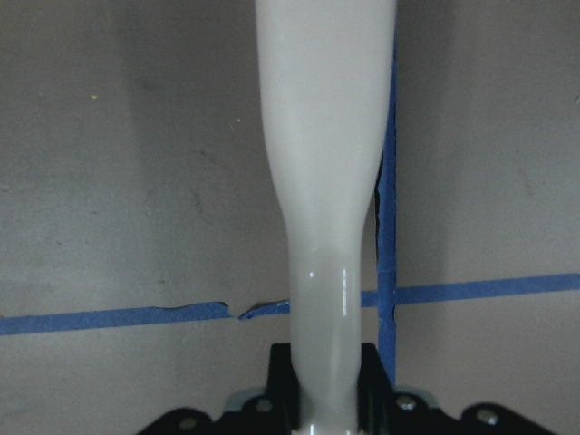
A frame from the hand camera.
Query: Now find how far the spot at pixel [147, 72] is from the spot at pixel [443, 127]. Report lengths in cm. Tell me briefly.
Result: It comes to 13.9 cm.
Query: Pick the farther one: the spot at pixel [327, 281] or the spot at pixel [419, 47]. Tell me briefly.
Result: the spot at pixel [419, 47]
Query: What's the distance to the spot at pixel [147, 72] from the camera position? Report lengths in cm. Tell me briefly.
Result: The camera is 18.6 cm from the spot at pixel [147, 72].
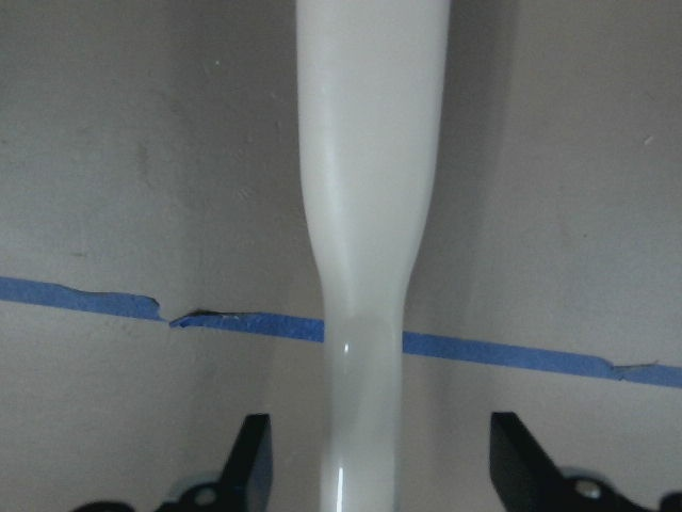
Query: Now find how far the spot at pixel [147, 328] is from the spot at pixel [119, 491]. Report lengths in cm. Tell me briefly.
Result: It comes to 8.4 cm.
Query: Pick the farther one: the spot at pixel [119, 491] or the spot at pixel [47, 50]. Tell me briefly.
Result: the spot at pixel [119, 491]
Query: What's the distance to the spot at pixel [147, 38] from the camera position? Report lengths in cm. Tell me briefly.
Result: The camera is 16.9 cm from the spot at pixel [147, 38].
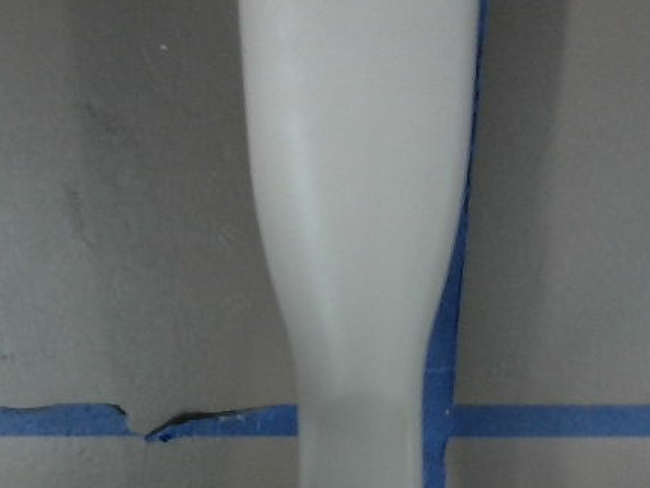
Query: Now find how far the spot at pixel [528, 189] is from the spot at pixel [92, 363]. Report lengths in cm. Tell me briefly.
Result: It comes to 12.0 cm.
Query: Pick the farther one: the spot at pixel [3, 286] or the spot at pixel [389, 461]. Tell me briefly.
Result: the spot at pixel [3, 286]
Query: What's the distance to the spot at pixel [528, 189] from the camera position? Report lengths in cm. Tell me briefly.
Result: The camera is 17.5 cm from the spot at pixel [528, 189].
